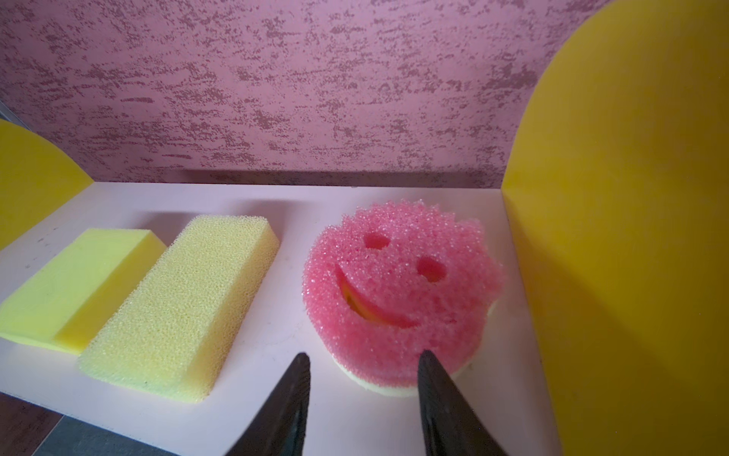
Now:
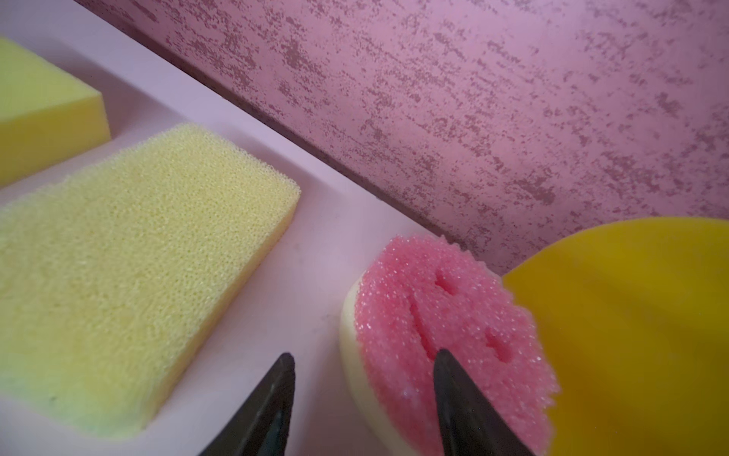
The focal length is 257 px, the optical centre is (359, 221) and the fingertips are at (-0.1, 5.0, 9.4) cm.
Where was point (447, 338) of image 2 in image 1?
[371, 288]
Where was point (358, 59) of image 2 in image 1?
[298, 91]
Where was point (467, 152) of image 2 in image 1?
[422, 94]
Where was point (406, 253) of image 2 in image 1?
[333, 237]
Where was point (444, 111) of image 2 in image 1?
[380, 79]
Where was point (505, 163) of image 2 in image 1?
[462, 79]
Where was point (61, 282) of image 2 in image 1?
[144, 333]
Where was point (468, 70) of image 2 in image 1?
[373, 34]
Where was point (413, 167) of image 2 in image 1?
[390, 138]
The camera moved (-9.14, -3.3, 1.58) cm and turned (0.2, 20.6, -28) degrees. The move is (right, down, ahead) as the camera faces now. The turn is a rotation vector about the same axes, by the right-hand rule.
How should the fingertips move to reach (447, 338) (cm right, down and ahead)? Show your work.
Same point in image 1: (371, 288)
Lens distortion: small
Without the rotation = (371, 288) rotated by (-0.2, -20.6, 28) degrees = (243, 268)
Disparity in x = 243 - 447 = -204 px
Pixels from centre = 243 - 359 = -116 px
Depth = (focal length * move right - pixels from centre * move ahead) / disparity = (257 * (-9.14) - (-116) * 1.58) / (-204) = (-2348.98 - (-183.28)) / (-204) = -2165.7 / (-204) = 10.6 cm
Right of the camera ≈ 3.6 cm
Down from the camera ≈ 4.5 cm
From the fingertips = (right, down, depth) - fingertips = (3.6, 4.5, 10.6) - (-0.1, 5.0, 9.4) = (3.7, -0.5, 1.2) cm
Between the fingers? maybe
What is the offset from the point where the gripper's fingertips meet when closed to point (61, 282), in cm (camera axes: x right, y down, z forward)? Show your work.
Same point in image 1: (144, 333)
Lens distortion: small
Without the rotation = (144, 333) rotated by (-0.2, -20.6, 28) degrees = (-152, 187)
Disparity in x = -152 - 61 = -213 px
Pixels from centre = -152 - 359 = -511 px
Depth = (focal length * move right - pixels from centre * move ahead) / disparity = (257 * (-9.14) - (-511) * 1.58) / (-213) = (-2348.98 - (-807.38)) / (-213) = -1541.6 / (-213) = 7.2 cm
Right of the camera = (x - centre x) * depth / focal length = (61 - 359) * 7.2 / 257 = -8.3 cm
Down from the camera = (y - centre y) * depth / focal length = (282 - 221) * 7.2 / 257 = 1.7 cm
From the fingertips = (right, down, depth) - fingertips = (-8.3, 1.7, 7.2) - (-0.1, 5.0, 9.4) = (-8.2, -3.3, -2.2) cm
Between the fingers? no
